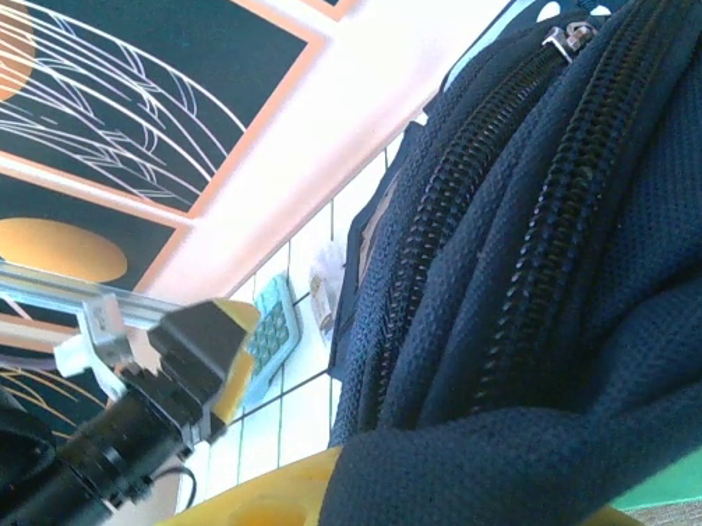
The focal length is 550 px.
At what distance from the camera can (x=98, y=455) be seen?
0.347 m

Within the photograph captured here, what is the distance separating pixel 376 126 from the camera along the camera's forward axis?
567 millimetres

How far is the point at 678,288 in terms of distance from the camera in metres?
0.066

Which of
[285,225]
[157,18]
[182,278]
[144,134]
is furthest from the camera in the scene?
[182,278]

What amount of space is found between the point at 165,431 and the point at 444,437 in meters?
0.343

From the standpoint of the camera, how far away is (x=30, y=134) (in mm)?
591

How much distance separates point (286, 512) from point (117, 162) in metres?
0.628

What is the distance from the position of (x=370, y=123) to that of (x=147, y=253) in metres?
0.396

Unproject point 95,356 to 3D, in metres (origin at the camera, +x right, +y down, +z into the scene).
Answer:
(-0.177, 0.065, 0.390)

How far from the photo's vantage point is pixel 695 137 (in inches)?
2.89

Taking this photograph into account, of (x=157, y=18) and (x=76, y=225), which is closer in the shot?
(x=157, y=18)

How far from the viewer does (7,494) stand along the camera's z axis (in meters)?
0.322

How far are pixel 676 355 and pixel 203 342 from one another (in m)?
0.338

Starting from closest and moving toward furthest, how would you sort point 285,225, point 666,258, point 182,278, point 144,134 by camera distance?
point 666,258
point 144,134
point 285,225
point 182,278

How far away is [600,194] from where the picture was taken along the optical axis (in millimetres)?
72

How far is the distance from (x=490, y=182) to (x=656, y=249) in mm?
24

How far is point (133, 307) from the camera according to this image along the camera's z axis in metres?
0.885

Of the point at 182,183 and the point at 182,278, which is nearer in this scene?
the point at 182,183

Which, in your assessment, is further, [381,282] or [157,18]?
[157,18]

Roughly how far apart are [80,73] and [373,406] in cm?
54.8

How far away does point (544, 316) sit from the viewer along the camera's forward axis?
0.068m

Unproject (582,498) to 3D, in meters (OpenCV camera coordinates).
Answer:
(0.024, 0.025, 0.056)

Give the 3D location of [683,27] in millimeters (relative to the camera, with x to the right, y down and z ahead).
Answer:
(52, -37, 83)
